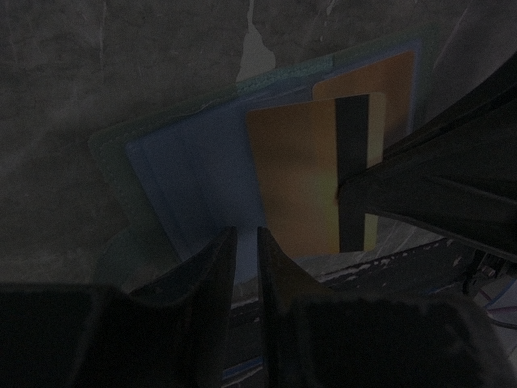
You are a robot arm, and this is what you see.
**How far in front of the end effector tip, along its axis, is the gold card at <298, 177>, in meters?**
0.017m

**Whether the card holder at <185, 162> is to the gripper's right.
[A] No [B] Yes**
A

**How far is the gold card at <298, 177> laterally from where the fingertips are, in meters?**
0.017m right

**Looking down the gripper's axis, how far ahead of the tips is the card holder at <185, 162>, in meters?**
0.010m

